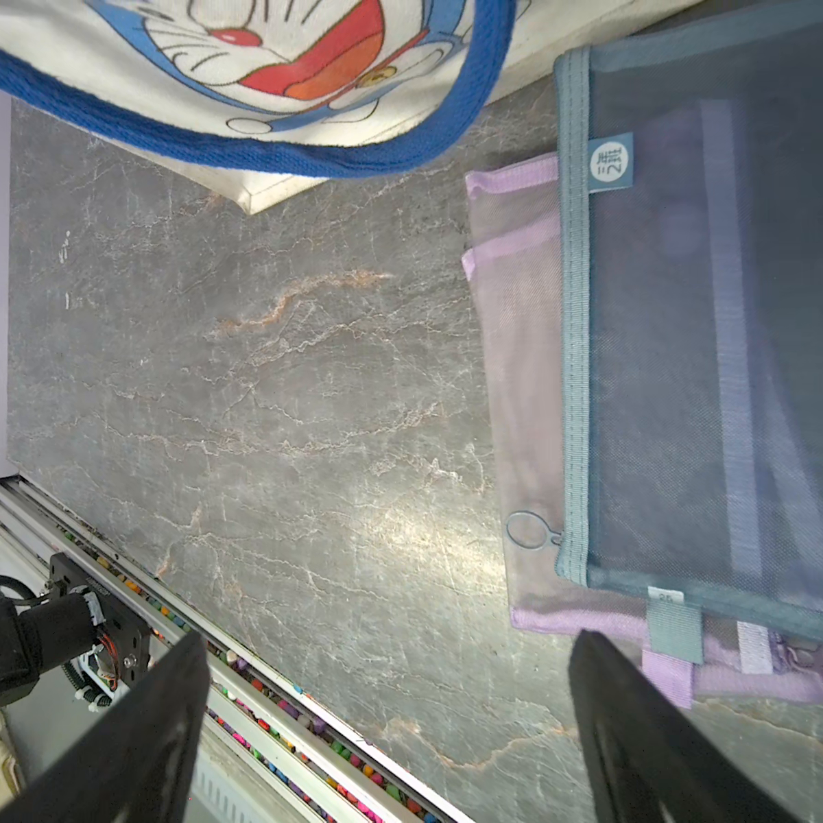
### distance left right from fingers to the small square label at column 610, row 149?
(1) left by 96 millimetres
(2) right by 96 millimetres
(2)

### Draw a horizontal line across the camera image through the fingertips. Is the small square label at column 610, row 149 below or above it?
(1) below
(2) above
(2)

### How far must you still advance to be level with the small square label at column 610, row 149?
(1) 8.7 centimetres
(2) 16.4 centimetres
(2)

